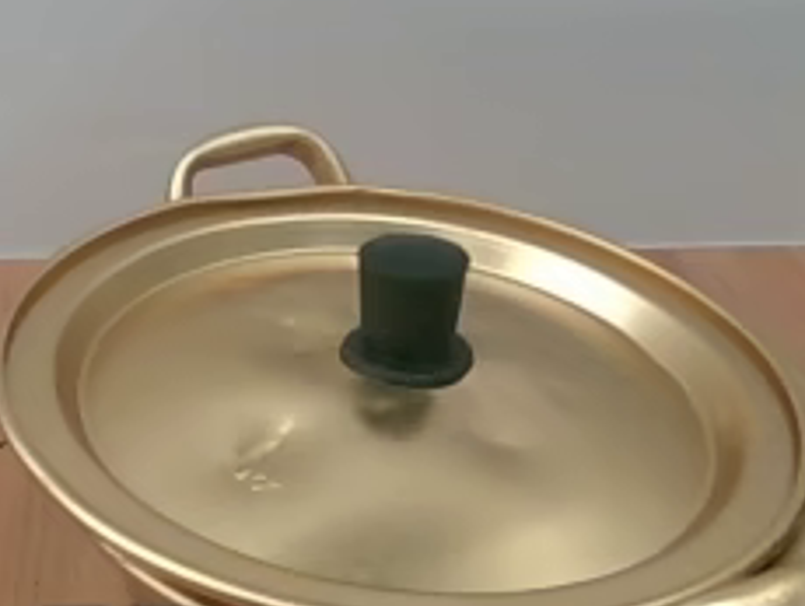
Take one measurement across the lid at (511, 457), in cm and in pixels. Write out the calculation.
Physical size ≈ 16.4 cm
Endpoints: (35, 284), (772, 552)
Size in pixels = √((772 − 35)² + (552 − 284)²) = 784 px
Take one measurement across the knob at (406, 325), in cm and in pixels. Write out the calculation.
Physical size ≈ 3.1 cm
Endpoints: (406, 236), (406, 387)
Size in pixels = 387 − 236 = 151 px
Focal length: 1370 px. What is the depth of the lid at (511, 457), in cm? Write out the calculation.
Depth = focal length × physical size / size in pixels = 1370 × 16.4 / 784 = 28.7 cm
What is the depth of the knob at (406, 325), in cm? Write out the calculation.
Depth = focal length × physical size / size in pixels = 1370 × 3.1 / 151 = 28.1 cm
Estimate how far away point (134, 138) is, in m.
0.472
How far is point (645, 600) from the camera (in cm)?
22.6
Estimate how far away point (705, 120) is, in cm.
48.1
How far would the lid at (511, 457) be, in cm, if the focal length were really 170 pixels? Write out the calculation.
Depth = focal length × physical size / size in pixels = 170 × 16.4 / 784 = 3.6 cm
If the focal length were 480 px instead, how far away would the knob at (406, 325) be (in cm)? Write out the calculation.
Depth = focal length × physical size / size in pixels = 480 × 3.1 / 151 = 9.9 cm
